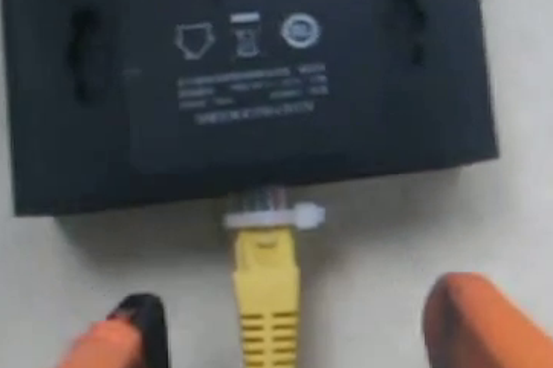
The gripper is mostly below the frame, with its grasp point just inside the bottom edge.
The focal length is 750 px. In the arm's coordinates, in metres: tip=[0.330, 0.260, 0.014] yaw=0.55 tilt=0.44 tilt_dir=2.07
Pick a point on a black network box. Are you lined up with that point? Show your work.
Black network box: pixel (217, 45)
Going straight down, the gripper lands at: (304, 343)
Offset right in the image ≈ -0.017 m
Offset up in the image ≈ 0.051 m
Image right, in the arm's axes = (cos(yaw), sin(yaw)) = (cos(0.55), sin(0.55)) = (0.853, 0.523)
Image up, in the arm's axes = (-sin(yaw), cos(yaw)) = (-0.523, 0.853)
Move = offset right * image right + offset up * image up = -0.017 * (0.853, 0.523) + 0.051 * (-0.523, 0.853) = (-0.041, 0.035) m
Goal = tip + move = (0.330, 0.260) + (-0.041, 0.035) = (0.289, 0.295) m
Length of the move = sqrt((-0.041)^2 + 0.035^2) = 0.054 m
Lined up (within 0.02 m)? 0.054 >= 0.02, so no
